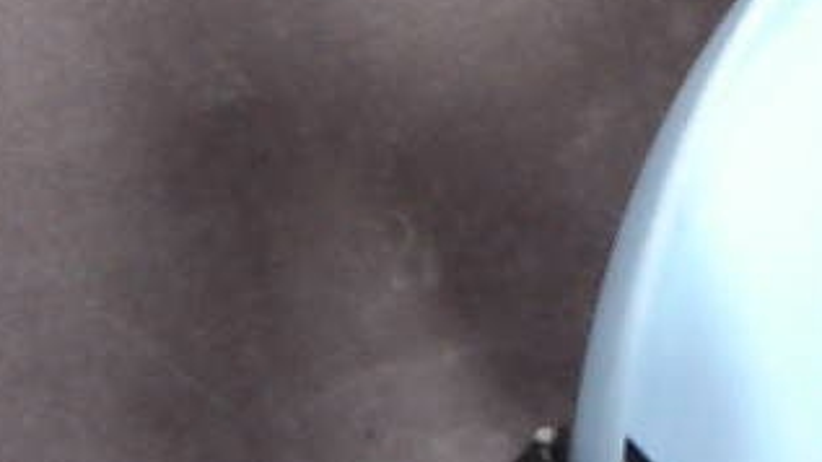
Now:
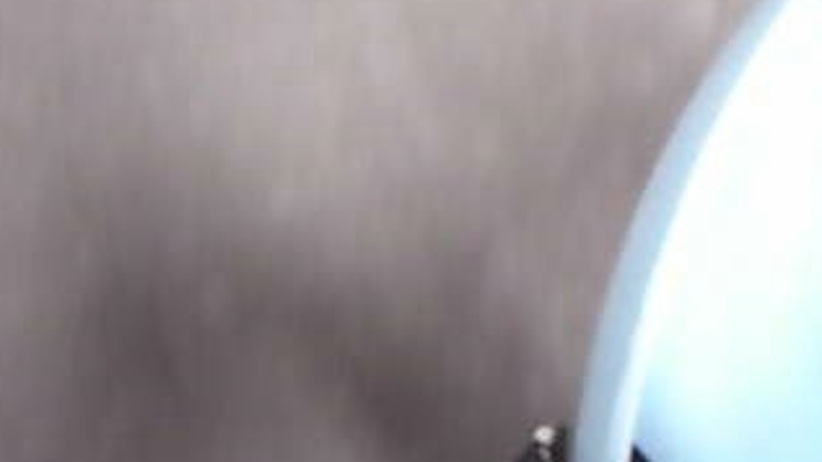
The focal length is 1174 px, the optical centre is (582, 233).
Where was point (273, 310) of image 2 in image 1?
hidden
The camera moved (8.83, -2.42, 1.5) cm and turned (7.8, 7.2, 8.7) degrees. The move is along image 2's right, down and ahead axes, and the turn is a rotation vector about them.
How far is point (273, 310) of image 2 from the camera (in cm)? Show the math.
Match in image 1: hidden, so can't triangulate
Depth by eye ≈ 33.3 cm
